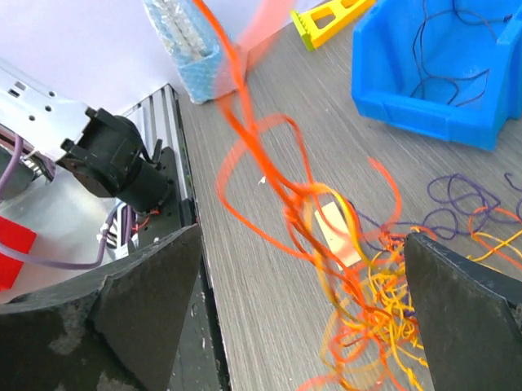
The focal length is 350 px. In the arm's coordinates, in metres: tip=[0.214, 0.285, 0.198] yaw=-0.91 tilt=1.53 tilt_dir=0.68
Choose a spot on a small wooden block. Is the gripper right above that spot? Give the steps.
Small wooden block: at (340, 244)
Spot straight below the gripper: (393, 344)
Error right in the image ≈ -0.035 m
Error up in the image ≈ 0.092 m
Image right, in the arm's axes = (cos(yaw), sin(yaw)) = (cos(-0.91), sin(-0.91)) = (0.614, -0.790)
Image up, in the arm's axes = (-sin(yaw), cos(yaw)) = (0.790, 0.614)
Move = error right × image right + error up × image up = -0.035 × (0.614, -0.790) + 0.092 × (0.790, 0.614) = (0.051, 0.084) m
Goal = tip + move = (0.214, 0.285) + (0.051, 0.084) = (0.265, 0.369) m
Length of the move = √(0.051² + 0.084²) = 0.098 m
Lined up (within 0.02 m)? 0.098 ≥ 0.02, so no
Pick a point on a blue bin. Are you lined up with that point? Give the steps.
Blue bin: at (446, 93)
Spot straight below the gripper: (393, 344)
Error right in the image ≈ 0.101 m
Error up in the image ≈ 0.258 m
Image right, in the arm's axes = (cos(yaw), sin(yaw)) = (cos(-0.91), sin(-0.91)) = (0.614, -0.790)
Image up, in the arm's axes = (-sin(yaw), cos(yaw)) = (0.790, 0.614)
Move = error right × image right + error up × image up = 0.101 × (0.614, -0.790) + 0.258 × (0.790, 0.614) = (0.266, 0.079) m
Goal = tip + move = (0.214, 0.285) + (0.266, 0.079) = (0.480, 0.364) m
Length of the move = √(0.266² + 0.079²) = 0.277 m
Lined up (within 0.02 m)? 0.277 ≥ 0.02, so no
